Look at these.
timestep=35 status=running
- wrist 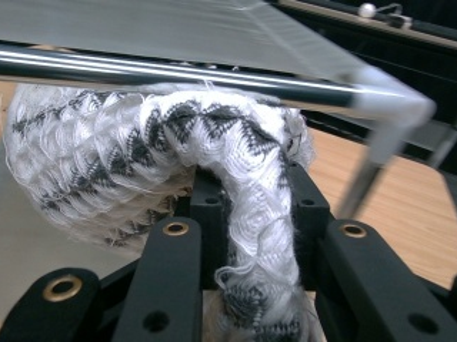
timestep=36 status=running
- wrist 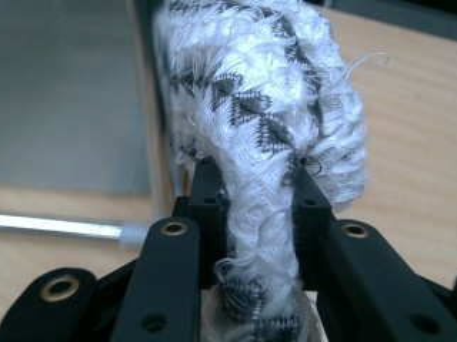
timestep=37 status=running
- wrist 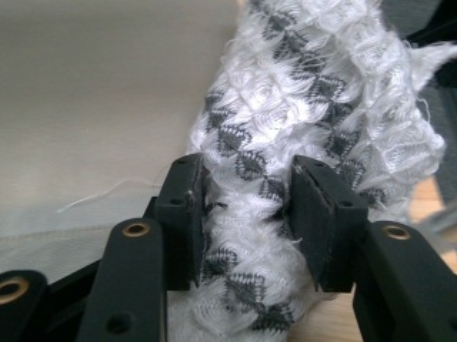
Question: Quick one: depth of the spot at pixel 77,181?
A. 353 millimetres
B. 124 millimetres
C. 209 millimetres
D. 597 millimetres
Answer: B. 124 millimetres

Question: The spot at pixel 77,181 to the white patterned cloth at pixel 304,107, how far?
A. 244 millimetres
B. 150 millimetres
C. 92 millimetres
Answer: C. 92 millimetres

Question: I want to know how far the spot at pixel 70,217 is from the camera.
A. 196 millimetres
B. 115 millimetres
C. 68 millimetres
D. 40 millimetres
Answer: B. 115 millimetres

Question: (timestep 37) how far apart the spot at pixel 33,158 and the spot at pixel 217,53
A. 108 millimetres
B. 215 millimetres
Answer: A. 108 millimetres

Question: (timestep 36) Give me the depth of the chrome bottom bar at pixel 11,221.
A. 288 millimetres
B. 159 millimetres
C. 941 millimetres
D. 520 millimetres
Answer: B. 159 millimetres

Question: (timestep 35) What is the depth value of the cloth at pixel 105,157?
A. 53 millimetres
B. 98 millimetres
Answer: B. 98 millimetres

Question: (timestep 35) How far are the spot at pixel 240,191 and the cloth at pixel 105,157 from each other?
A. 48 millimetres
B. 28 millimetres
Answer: A. 48 millimetres

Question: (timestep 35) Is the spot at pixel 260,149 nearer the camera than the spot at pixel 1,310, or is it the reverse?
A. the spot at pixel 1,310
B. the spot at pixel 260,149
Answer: B. the spot at pixel 260,149

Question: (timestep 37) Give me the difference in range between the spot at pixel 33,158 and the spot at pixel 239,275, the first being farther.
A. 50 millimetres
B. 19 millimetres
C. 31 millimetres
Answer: A. 50 millimetres

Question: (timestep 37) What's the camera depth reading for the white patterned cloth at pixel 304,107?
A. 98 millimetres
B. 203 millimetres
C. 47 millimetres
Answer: A. 98 millimetres

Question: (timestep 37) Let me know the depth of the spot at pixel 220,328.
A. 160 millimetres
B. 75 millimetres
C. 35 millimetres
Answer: B. 75 millimetres

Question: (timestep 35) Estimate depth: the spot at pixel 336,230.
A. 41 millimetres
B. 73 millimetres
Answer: B. 73 millimetres

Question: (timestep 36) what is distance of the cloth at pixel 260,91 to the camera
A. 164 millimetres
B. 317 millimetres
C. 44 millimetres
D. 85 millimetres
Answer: D. 85 millimetres

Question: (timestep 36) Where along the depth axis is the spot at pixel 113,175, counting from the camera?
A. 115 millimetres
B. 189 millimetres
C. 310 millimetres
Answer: B. 189 millimetres

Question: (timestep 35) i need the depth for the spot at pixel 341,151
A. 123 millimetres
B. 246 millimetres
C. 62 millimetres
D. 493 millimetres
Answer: D. 493 millimetres

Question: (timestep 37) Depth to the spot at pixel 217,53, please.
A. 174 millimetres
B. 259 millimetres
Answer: A. 174 millimetres

